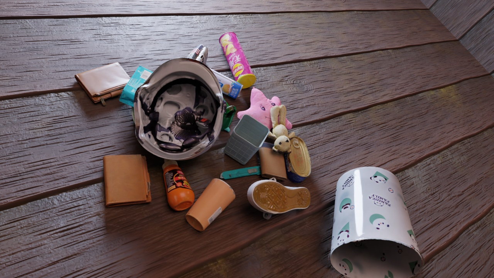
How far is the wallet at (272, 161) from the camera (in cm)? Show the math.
Edges: (272, 143), (277, 179)
True size across the line of sight ≈ 11.0 cm
Apparent size = √((277 − 272)² + (179 − 143)²) = 36 px
Focal length ≈ 350 px
Distance from the camera = focal length × true size / apparent size = 350 × 11.0 / 36 = 106.9 cm
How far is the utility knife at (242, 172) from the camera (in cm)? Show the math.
Edges: (220, 175), (260, 170)
True size across the line of sight ≈ 11.9 cm
Apparent size = √((260 − 220)² + (175 − 170)²) = 40 px
Distance from the camera = focal length × true size / apparent size = 350 × 11.9 / 40 = 104.1 cm
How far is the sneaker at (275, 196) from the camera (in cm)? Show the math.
Edges: (250, 204), (307, 188)
True size across the line of sight ≈ 16.1 cm
Apparent size = √((307 − 250)² + (204 − 188)²) = 59 px
Distance from the camera = focal length × true size / apparent size = 350 × 16.1 / 59 = 95.5 cm
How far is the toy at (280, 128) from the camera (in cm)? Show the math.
Edges: (274, 106), (288, 153)
True size across the line of sight ≈ 15.0 cm
Apparent size = √((288 − 274)² + (153 − 106)²) = 49 px
Distance from the camera = focal length × true size / apparent size = 350 × 15.0 / 49 = 107.1 cm
